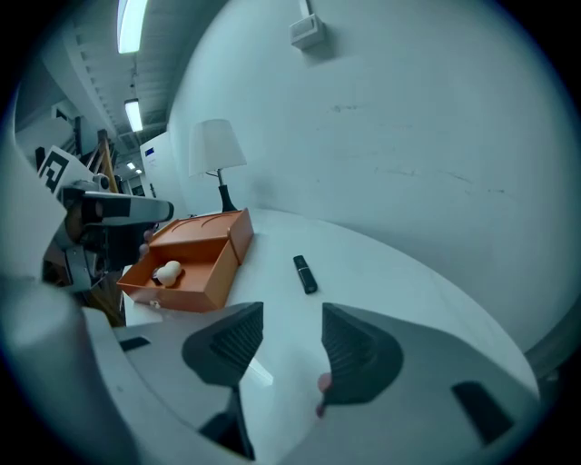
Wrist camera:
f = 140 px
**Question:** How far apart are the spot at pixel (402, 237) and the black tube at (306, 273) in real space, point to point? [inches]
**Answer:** 10.6 in

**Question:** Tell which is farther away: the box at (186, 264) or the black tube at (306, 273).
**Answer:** the box

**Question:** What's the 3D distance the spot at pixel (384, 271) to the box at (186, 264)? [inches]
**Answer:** 16.6 in

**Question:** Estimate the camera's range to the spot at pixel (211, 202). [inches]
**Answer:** 43.7 in

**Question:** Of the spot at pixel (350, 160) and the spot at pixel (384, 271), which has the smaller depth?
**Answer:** the spot at pixel (384, 271)

